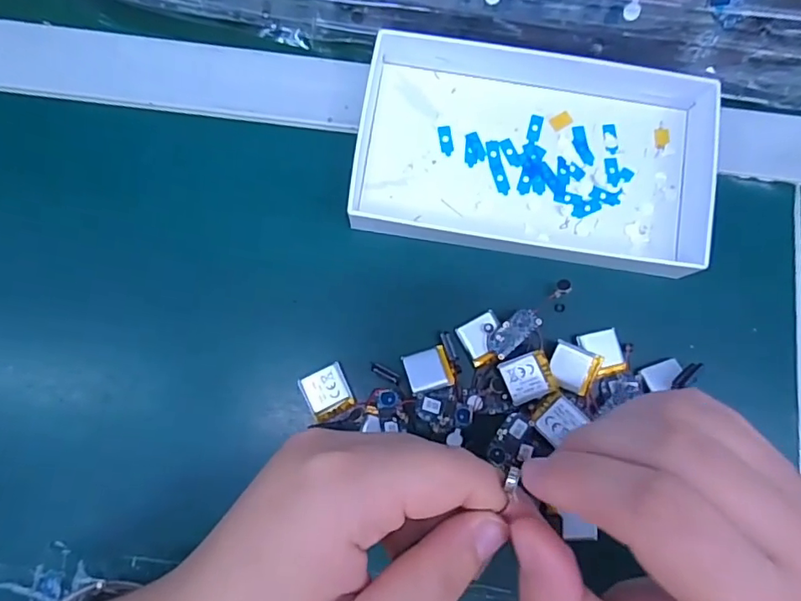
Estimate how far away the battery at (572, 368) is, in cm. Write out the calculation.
Edges: (550, 358), (594, 378)
Physical size ~ 2.3 cm
Size in the image = sqrt((594 - 550)**2 + (378 - 358)**2) = 48 px
Focal length ~ 540 px
Distance from the camera = focal length * physical size / size in the image = 540 * 2.3 / 48 = 25.9 cm
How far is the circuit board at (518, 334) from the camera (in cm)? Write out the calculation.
Edges: (491, 351), (535, 311)
Physical size ~ 2.9 cm
Size in the image = sqrt((535 - 491)**2 + (351 - 311)**2) = 59 px
Distance from the camera = focal length * physical size / size in the image = 540 * 2.9 / 59 = 26.5 cm
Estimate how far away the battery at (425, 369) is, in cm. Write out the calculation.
Edges: (407, 379), (450, 365)
Physical size ~ 2.2 cm
Size in the image = sqrt((450 - 407)**2 + (379 - 365)**2) = 45 px
Distance from the camera = focal length * physical size / size in the image = 540 * 2.2 / 45 = 26.4 cm
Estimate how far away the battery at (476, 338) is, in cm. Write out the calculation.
Edges: (472, 319), (493, 356)
Physical size ~ 2.1 cm
Size in the image = sqrt((493 - 472)**2 + (356 - 319)**2) = 43 px
Distance from the camera = focal length * physical size / size in the image = 540 * 2.1 / 43 = 26.4 cm
